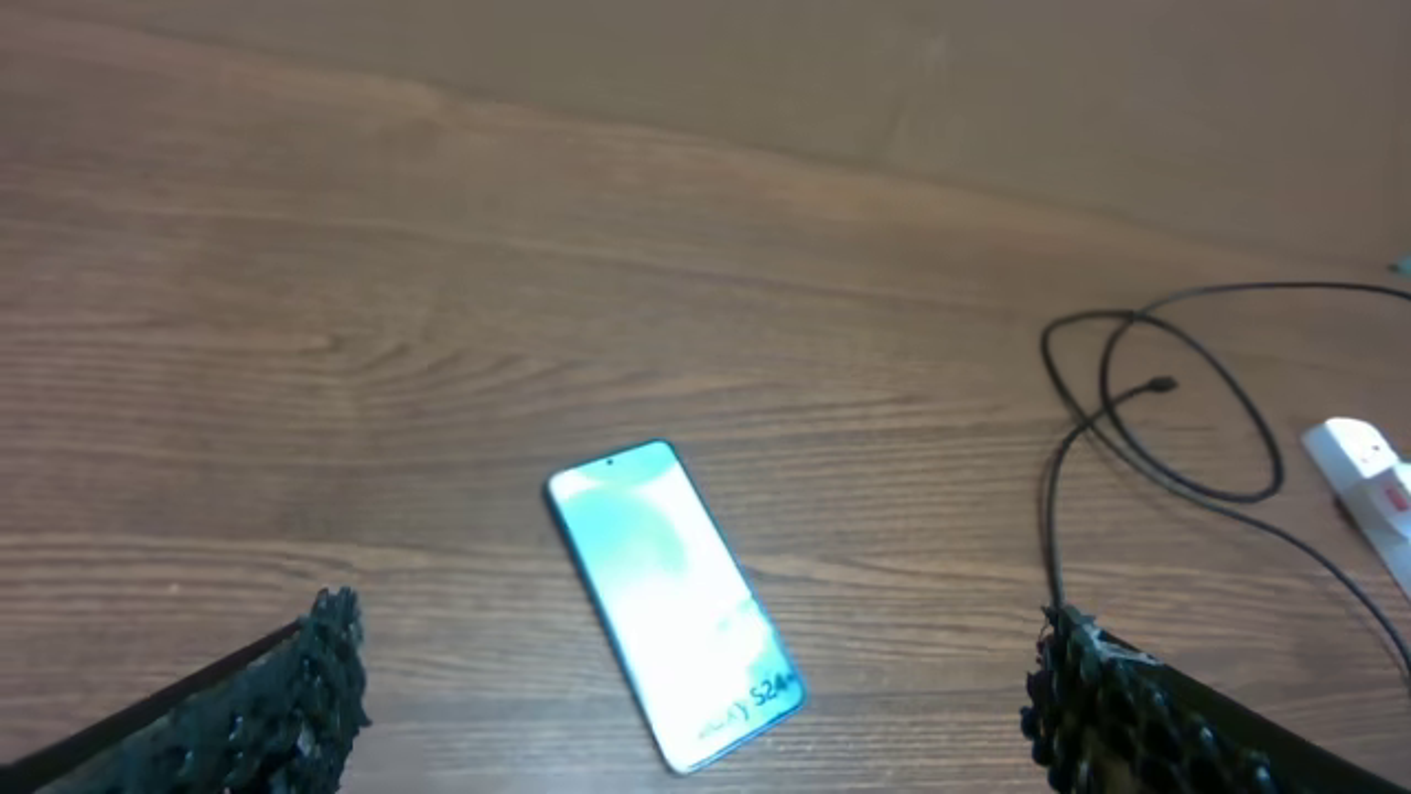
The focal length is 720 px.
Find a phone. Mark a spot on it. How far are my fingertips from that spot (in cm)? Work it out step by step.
Where the fingertips would meet: at (700, 651), depth ≈ 9.5 cm
Phone: at (708, 664), depth ≈ 33.9 cm
Forward = object depth − fingertip depth = 33.9 − 9.5 = 24.4 cm
Right of the fingertips ≈ 0.2 cm
Down from the fingertips ≈ 9.3 cm
Total distance = √(forward² + right² + down²) = √(24.4² + 0.2² + 9.3²) = 26.1 cm
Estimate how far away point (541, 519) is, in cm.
36.7
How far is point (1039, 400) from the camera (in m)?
0.523
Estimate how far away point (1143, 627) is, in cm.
43.0
